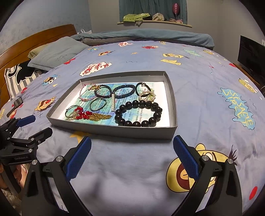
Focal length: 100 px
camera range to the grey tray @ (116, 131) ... 156 millimetres
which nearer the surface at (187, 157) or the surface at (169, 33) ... the surface at (187, 157)
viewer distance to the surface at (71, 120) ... 217 millimetres
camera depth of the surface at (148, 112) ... 204 millimetres
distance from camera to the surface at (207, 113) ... 179 millimetres
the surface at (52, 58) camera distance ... 612 millimetres
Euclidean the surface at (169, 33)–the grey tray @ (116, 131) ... 1214 millimetres
